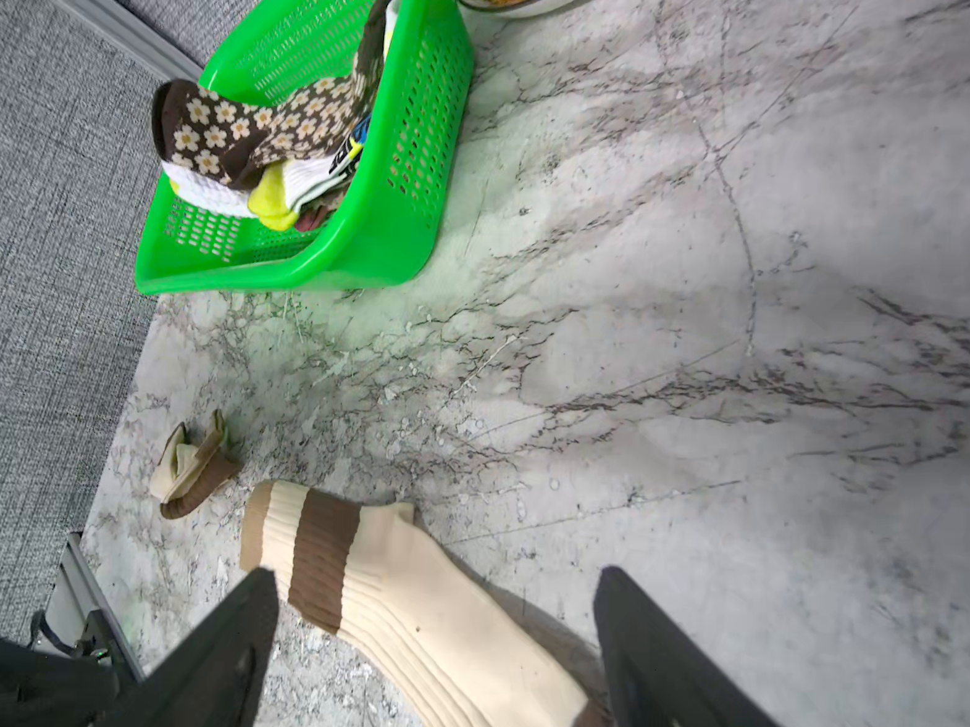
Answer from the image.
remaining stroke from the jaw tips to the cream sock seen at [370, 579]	11 centimeters
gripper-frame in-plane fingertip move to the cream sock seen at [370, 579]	left by 4 centimeters, down by 14 centimeters
